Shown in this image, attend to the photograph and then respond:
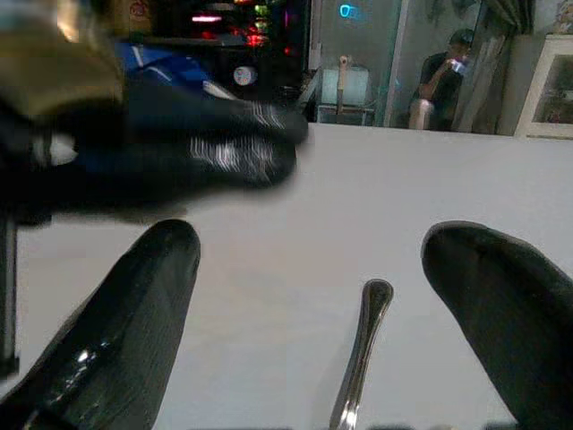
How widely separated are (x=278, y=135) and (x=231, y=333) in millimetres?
153

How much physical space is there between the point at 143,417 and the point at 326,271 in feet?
0.717

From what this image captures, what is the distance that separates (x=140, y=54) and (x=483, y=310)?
947mm

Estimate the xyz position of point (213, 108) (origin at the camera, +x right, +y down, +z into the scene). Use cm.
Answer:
(-2.0, -2.8, 10.1)

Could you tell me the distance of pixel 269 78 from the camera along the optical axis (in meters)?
1.025

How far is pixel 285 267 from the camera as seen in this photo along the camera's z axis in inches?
11.16

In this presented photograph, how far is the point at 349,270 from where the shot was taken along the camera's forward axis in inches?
11.07

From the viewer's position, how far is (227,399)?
183mm

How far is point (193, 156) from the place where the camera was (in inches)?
3.82

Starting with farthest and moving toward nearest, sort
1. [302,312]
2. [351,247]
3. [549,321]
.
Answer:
[351,247] → [302,312] → [549,321]

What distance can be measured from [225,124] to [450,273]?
0.236 feet

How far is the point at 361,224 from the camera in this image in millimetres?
347

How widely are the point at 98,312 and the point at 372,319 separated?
0.197m

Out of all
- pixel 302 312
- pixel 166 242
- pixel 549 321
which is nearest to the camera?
pixel 549 321

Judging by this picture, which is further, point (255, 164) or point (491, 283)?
point (255, 164)

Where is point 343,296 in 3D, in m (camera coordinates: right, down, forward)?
(0.039, 0.060, 0.254)

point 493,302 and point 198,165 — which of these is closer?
point 493,302

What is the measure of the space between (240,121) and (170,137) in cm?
2.0

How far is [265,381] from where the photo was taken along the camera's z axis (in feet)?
0.632

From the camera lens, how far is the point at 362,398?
18.4cm

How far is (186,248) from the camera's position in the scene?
0.092m

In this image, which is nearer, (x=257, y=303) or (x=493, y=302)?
(x=493, y=302)

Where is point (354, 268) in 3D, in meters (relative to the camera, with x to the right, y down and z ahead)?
(0.052, 0.045, 0.284)
